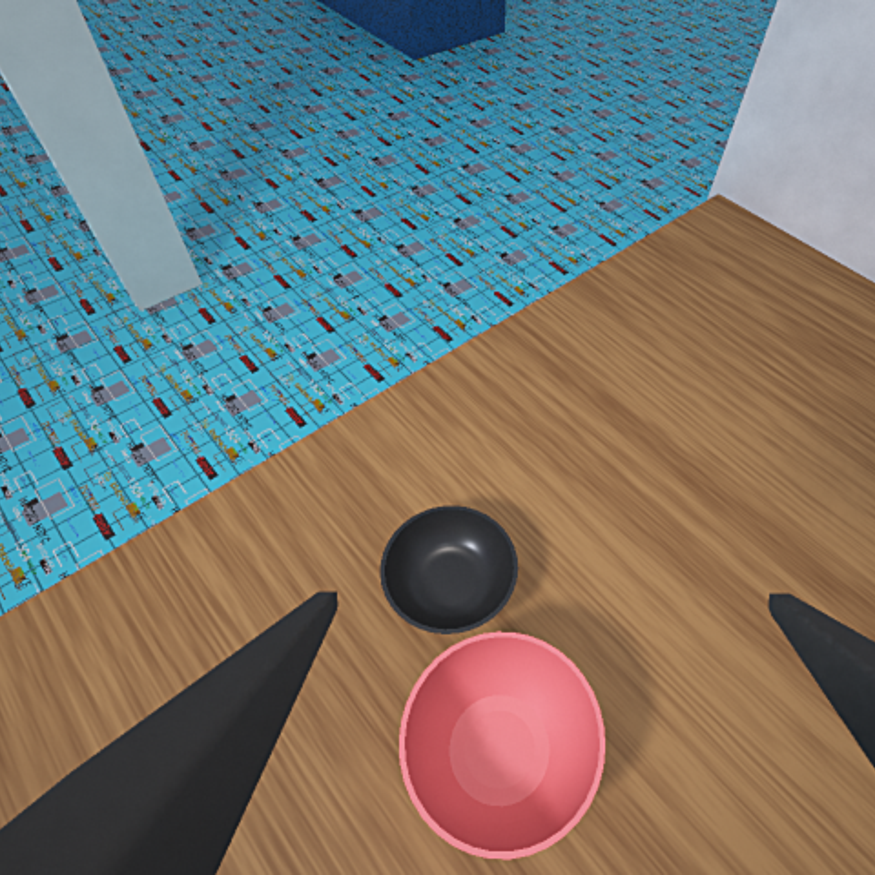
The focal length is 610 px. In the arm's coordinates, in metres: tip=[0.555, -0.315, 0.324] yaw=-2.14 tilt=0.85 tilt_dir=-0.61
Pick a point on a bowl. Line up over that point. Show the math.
Bowl: at (502, 746)
Where the gripper would land, going straight down: (500, 771)
Error right in the picture: about 0.001 m
Error up in the picture: about 0.013 m
Picture right, in the arm's axes = (cos(yaw), sin(yaw)) = (cos(-2.14), sin(-2.14)) = (-0.539, -0.842)
Picture up, in the arm's axes = (-sin(yaw), cos(yaw)) = (0.842, -0.539)
Move = error right * picture right + error up * picture up = 0.001 * (-0.539, -0.842) + 0.013 * (0.842, -0.539) = (0.010, -0.008) m
Goal = tip + move = (0.555, -0.315) + (0.010, -0.008) = (0.565, -0.323) m
Length of the move = sqrt(0.010^2 + (-0.008)^2) = 0.013 m
Lined up already (within 0.02 m)? 0.013 < 0.02, so yes
